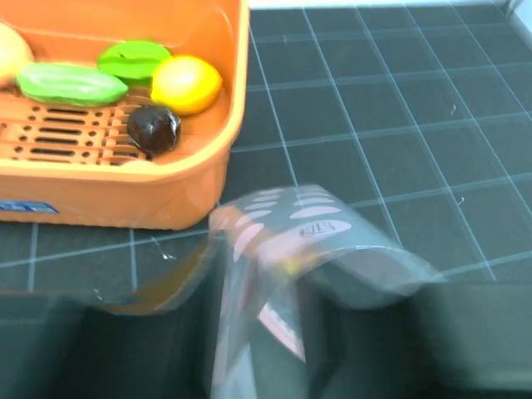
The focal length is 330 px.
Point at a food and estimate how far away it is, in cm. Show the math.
Position in the image: (187, 83)
Endpoints: (155, 70), (215, 99)
Apparent size = sqrt((215 - 155)^2 + (99 - 70)^2) = 67 px
Real size ≈ 7.7 cm
Distance = focal length * real size / apparent size = 330 * 7.7 / 67 = 37.9 cm
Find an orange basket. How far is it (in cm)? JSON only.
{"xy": [72, 169], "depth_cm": 21.8}
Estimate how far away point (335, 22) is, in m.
0.592
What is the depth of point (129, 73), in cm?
40.7
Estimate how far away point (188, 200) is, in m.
0.302
